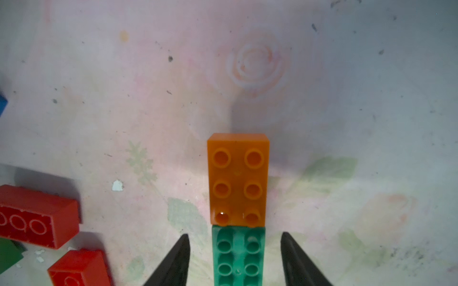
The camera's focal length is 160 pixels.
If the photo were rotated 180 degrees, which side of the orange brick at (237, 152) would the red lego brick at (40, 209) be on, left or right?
right
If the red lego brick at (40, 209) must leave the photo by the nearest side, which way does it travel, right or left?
left
